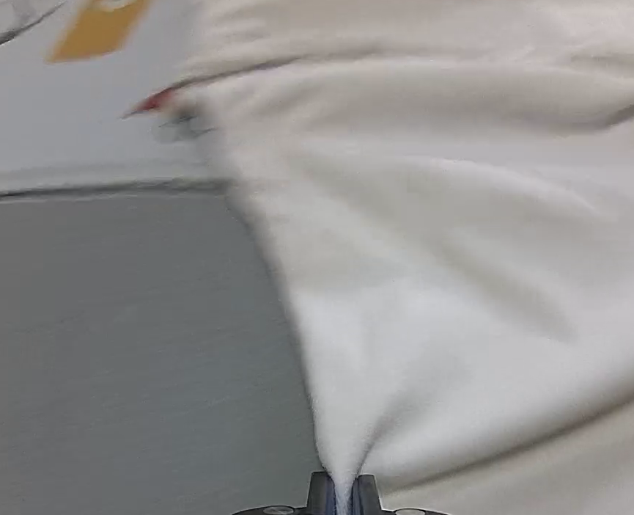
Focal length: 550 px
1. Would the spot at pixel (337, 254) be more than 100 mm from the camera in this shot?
Yes.
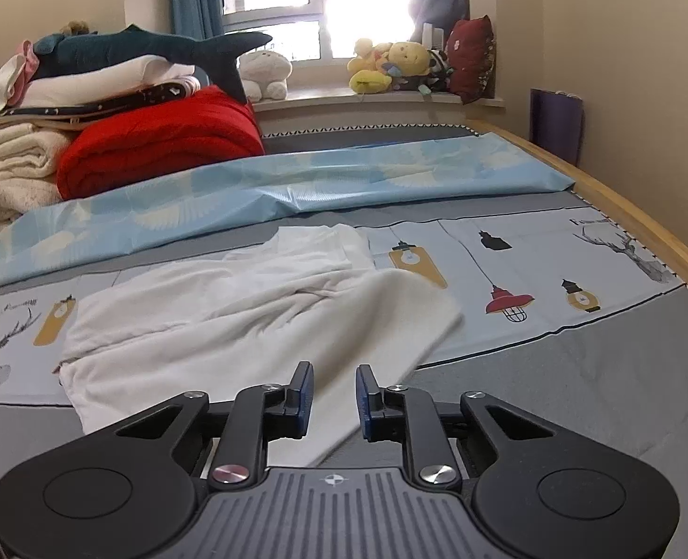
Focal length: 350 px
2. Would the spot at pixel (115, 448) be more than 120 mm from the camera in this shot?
No.
